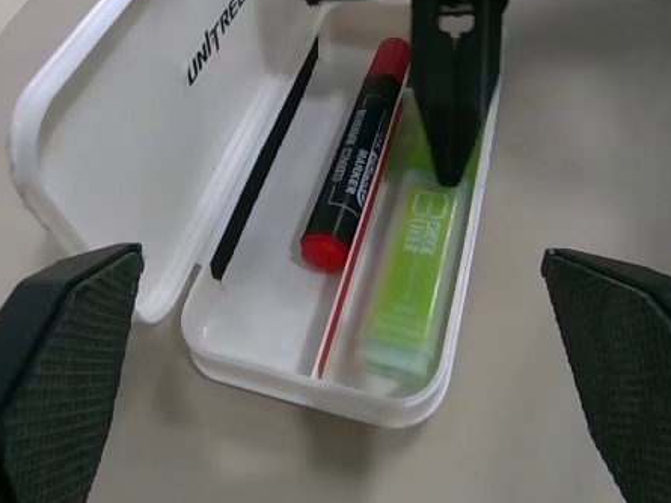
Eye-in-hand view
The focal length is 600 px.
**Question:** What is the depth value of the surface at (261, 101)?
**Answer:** 24 cm or so.

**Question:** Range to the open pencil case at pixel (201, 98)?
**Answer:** The camera is 20 cm from the open pencil case at pixel (201, 98).

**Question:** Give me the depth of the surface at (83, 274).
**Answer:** Somewhere near 8 cm.

